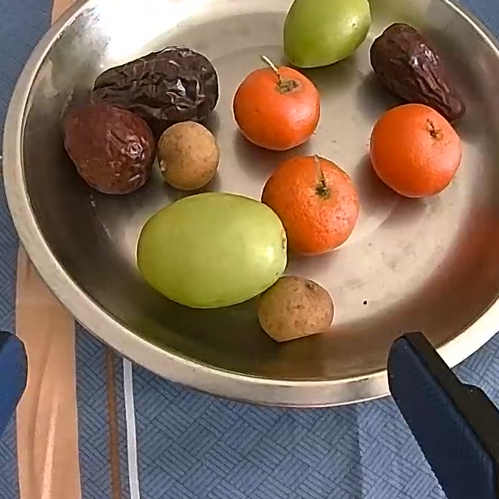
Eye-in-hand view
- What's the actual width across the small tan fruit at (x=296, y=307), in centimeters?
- 2.5 centimeters.
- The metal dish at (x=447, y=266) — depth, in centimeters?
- 16.4 centimeters.
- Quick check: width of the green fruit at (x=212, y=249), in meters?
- 0.048 meters.
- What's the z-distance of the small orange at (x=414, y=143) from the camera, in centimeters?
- 16.0 centimeters.
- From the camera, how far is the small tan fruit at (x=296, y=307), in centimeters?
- 14.5 centimeters.
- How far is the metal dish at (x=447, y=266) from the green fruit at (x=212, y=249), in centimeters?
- 9.7 centimeters.
